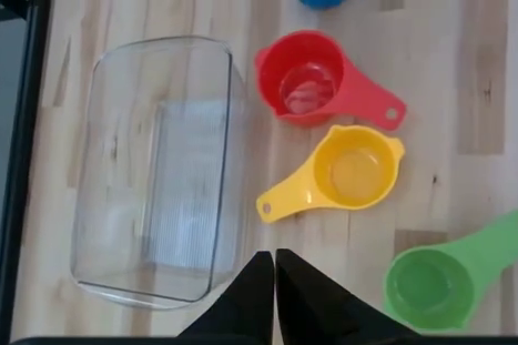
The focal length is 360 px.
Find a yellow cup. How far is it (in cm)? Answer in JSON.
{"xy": [344, 178], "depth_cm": 36.5}
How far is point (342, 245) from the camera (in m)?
0.365
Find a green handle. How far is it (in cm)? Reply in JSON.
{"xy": [497, 245], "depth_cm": 29.2}
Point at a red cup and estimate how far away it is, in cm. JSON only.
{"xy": [313, 84], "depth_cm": 38.6}
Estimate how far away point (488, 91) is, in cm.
33.3
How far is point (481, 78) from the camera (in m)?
0.336
